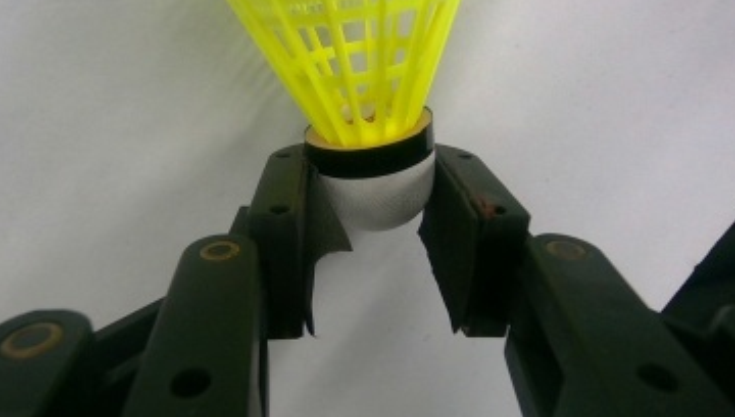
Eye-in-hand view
Seen from the camera, which is farther off, the shuttlecock located at (364, 48) or the surface at (186, 346)?
Answer: The shuttlecock located at (364, 48)
In this picture, how far from the camera is the surface at (491, 328) in meters? Roughly is fine.
Answer: 0.08 metres
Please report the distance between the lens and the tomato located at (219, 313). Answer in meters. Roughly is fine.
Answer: I don't see the tomato anywhere in the frame.
Depth check: which is nearer the camera, the surface at (707, 303) or the surface at (625, 31)?
Answer: The surface at (625, 31)
